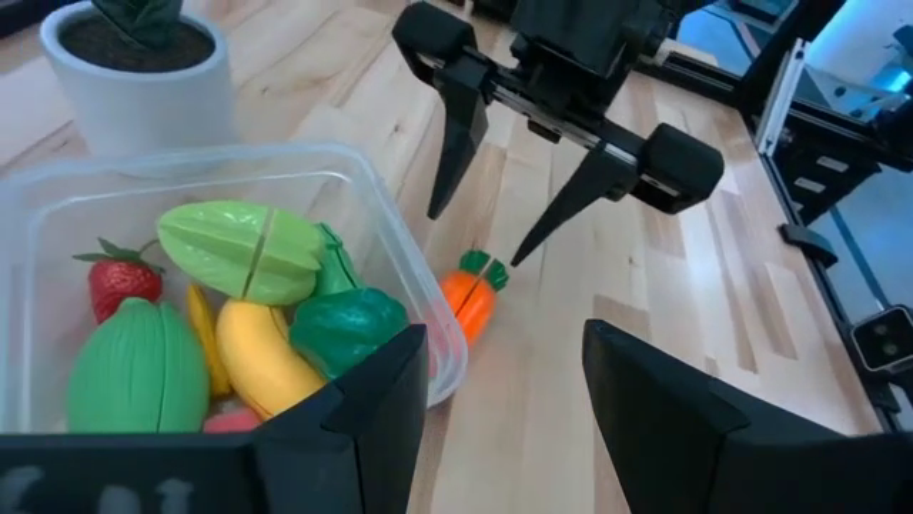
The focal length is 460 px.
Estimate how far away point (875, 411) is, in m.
0.347
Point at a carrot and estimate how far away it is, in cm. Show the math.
Position in the image: (471, 287)
Opposite edges: (443, 278), (493, 309)
Size in pixels = sqrt((493 - 443)^2 + (309 - 278)^2) = 59 px
Actual size: about 3.5 cm
Depth = focal length * actual size / size in pixels = 460 * 3.5 / 59 = 27.3 cm
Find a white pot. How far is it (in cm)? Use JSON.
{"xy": [147, 113], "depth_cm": 27.1}
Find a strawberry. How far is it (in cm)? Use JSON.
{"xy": [124, 277], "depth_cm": 22.3}
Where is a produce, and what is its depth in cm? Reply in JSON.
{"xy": [137, 391], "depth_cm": 17.7}
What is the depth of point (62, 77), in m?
0.263
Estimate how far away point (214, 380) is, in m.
0.223
